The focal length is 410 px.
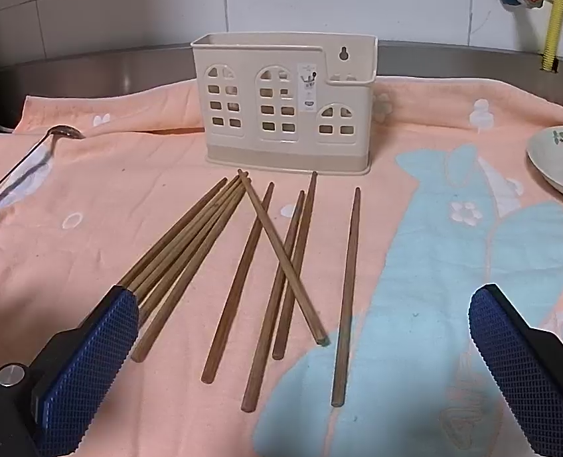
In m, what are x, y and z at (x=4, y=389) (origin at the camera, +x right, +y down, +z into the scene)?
(-0.055, 0.034, 0.063)

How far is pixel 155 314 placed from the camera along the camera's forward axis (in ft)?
0.975

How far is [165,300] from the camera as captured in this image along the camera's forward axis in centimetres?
30.9

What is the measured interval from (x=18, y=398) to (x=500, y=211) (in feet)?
1.357

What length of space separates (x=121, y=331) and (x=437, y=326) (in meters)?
0.235

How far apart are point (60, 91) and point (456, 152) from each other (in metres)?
0.600

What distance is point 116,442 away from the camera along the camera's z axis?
0.212 m

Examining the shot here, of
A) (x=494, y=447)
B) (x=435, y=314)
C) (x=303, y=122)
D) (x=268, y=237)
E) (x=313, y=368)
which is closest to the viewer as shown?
(x=494, y=447)

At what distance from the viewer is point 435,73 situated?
1.563ft

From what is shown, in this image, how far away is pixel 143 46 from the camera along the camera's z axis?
1.740 ft

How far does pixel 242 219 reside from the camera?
385 millimetres

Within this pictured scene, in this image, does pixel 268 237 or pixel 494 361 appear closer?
pixel 494 361

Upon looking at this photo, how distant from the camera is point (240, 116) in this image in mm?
427

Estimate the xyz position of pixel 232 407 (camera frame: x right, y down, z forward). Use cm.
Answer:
(-3.1, 11.2, 23.5)

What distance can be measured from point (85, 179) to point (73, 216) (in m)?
0.079

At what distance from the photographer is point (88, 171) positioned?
472 millimetres

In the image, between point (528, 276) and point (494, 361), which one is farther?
point (528, 276)

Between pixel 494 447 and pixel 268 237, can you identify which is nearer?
pixel 494 447

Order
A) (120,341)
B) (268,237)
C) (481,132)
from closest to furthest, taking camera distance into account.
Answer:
(120,341) → (268,237) → (481,132)

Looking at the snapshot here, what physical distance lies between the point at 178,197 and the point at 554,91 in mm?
512

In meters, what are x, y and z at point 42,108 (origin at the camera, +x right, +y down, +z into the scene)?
(-0.397, -0.184, 0.570)

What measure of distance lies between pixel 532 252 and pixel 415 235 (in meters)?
0.111

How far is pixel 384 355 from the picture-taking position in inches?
10.17
